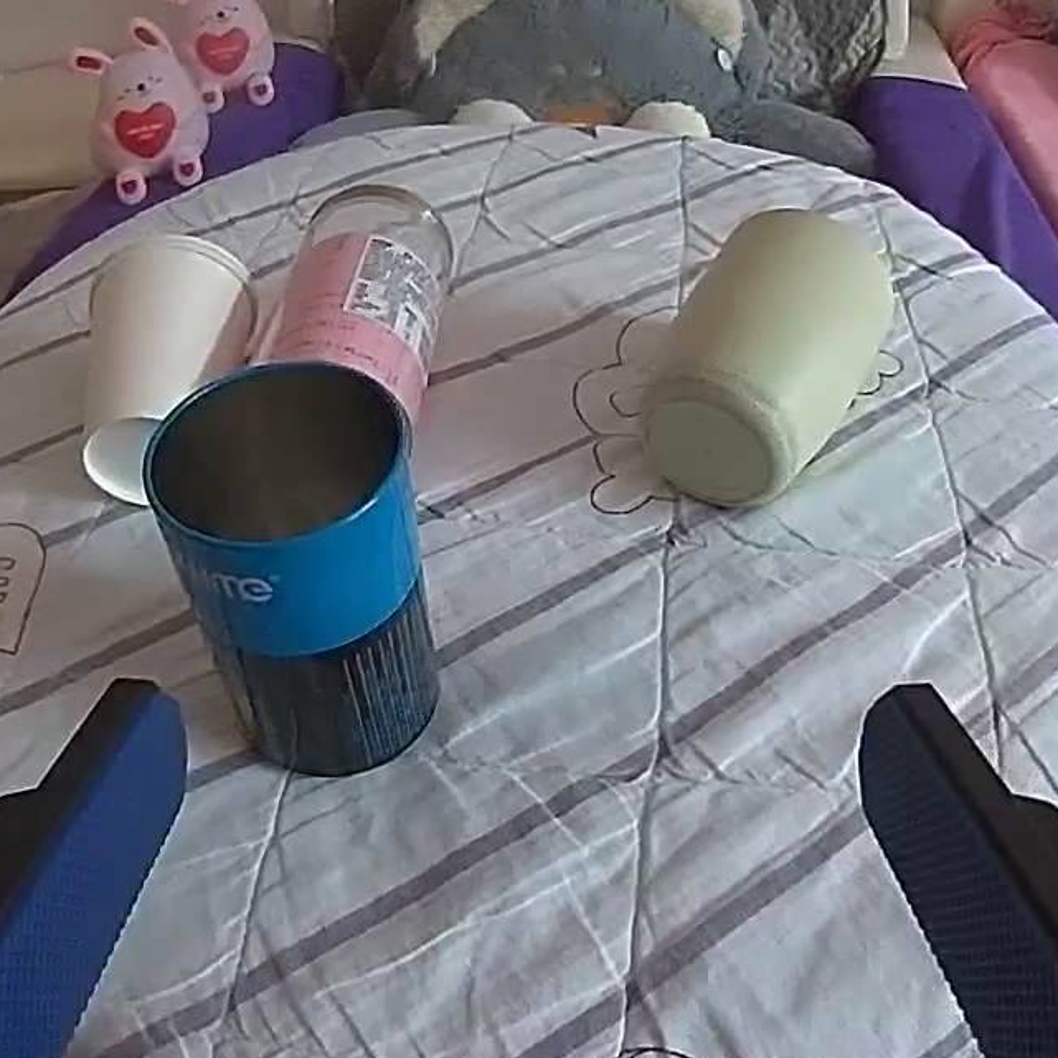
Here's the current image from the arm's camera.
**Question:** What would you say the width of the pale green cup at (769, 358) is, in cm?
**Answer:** ~7.3 cm.

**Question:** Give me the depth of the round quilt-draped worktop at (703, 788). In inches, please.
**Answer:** ~11.0 in.

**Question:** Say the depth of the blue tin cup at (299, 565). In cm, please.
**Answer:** ~22.6 cm.

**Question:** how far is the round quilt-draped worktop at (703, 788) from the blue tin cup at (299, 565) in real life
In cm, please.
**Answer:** ~13.7 cm.

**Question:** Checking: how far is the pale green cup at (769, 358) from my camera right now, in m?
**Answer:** ~0.341 m.

